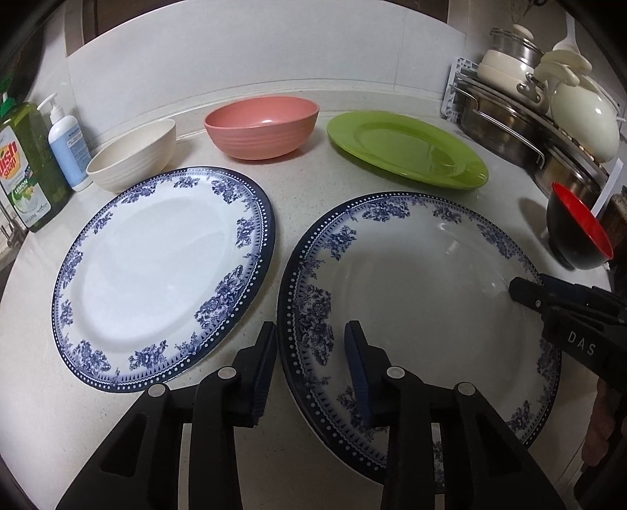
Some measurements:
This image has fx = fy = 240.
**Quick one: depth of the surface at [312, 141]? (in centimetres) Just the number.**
27.3

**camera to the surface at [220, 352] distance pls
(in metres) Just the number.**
0.117

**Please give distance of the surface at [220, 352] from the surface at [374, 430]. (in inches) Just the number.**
3.4

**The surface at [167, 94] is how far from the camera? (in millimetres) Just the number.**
251

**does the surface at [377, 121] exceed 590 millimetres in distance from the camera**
No.

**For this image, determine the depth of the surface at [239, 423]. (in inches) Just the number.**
2.5

